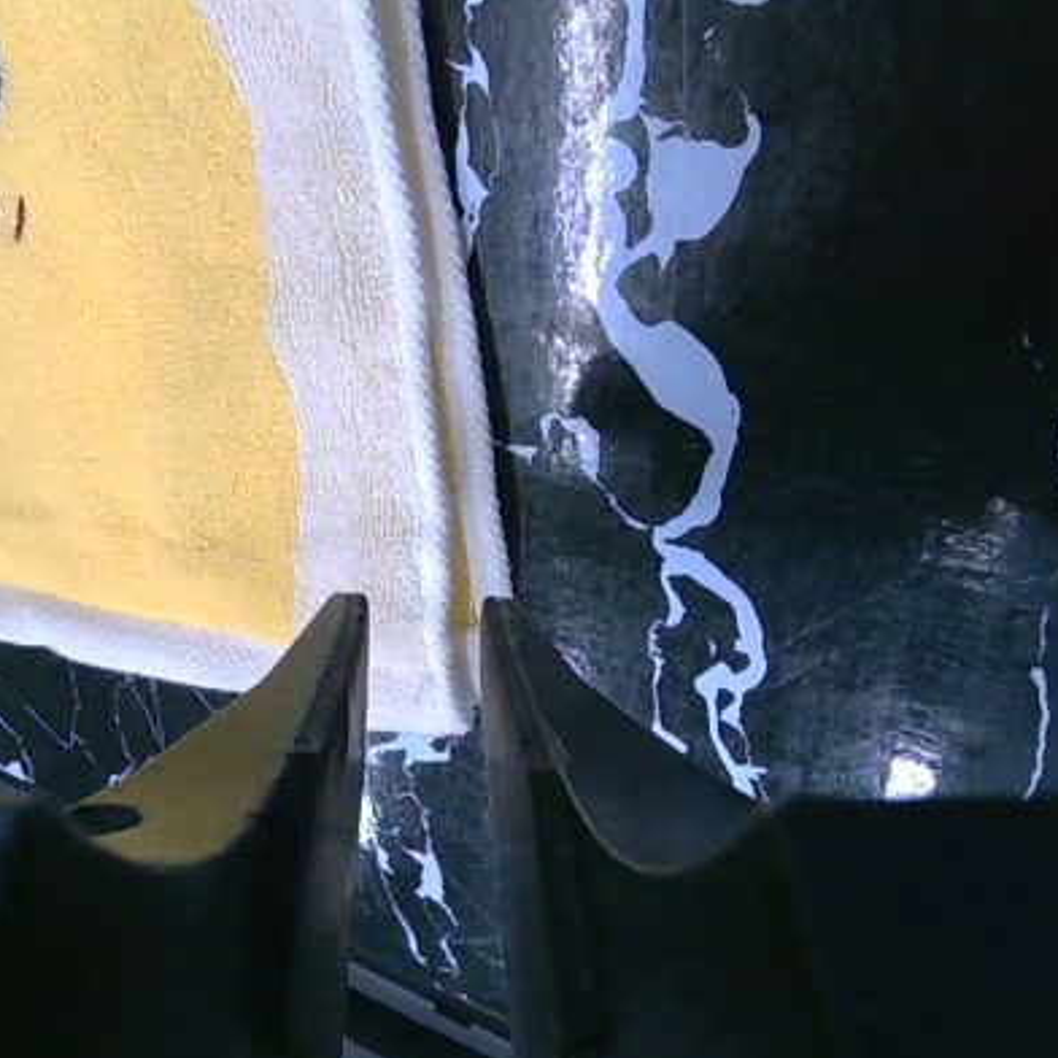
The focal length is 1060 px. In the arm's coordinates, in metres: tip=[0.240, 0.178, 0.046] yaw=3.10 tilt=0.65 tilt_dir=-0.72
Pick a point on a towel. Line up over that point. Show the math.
Towel: at (6, 155)
Where the gripper would land: (538, 510)
Error right in the image: about -0.104 m
Error up in the image: about 0.052 m
Image right, in the arm's axes = (cos(yaw), sin(yaw)) = (cos(3.10), sin(3.10)) = (-0.999, 0.042)
Image up, in the arm's axes = (-sin(yaw), cos(yaw)) = (-0.042, -0.999)
Move = error right * image right + error up * image up = -0.104 * (-0.999, 0.042) + 0.052 * (-0.042, -0.999) = (0.102, -0.056) m
New position = tip + move = (0.240, 0.178) + (0.102, -0.056) = (0.342, 0.122) m
Distance to move = sqrt(0.102^2 + (-0.056)^2) = 0.116 m
Lined up before the move (within 0.02 m)? 0.116 >= 0.02, so no
